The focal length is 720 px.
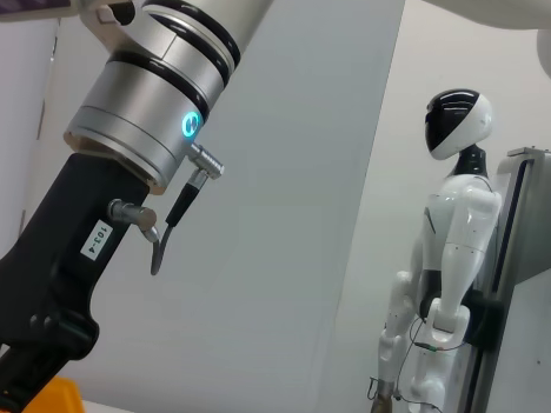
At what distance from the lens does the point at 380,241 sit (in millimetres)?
2820

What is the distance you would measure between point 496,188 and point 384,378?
758 mm

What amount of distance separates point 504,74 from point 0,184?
2.400 m

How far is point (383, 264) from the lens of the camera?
2813 millimetres

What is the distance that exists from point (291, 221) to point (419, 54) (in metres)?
2.156

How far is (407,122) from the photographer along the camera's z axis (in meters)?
2.836

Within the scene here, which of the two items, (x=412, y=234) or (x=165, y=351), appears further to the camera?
(x=412, y=234)

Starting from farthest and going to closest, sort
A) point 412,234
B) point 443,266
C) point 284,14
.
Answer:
point 412,234 > point 443,266 > point 284,14

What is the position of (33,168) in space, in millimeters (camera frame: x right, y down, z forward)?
(-287, -45, 847)

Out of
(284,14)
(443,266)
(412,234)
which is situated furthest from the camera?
(412,234)

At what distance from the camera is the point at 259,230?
33.29 inches

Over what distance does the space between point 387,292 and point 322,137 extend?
204.8 cm

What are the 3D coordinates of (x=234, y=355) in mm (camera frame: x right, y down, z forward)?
(-49, 179, 853)

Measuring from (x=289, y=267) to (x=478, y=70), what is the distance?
2.197 metres

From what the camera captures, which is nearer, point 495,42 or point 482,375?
point 482,375

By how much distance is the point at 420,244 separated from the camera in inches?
88.41

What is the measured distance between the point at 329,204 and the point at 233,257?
0.129 metres

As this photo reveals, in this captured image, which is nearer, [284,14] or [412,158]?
[284,14]

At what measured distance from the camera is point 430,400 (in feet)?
6.182

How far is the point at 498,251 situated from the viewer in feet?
6.879

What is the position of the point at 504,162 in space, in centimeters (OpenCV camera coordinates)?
(70.3, -13.3, 225.7)

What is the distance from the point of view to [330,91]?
0.829 m

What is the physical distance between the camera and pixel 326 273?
84.6 cm
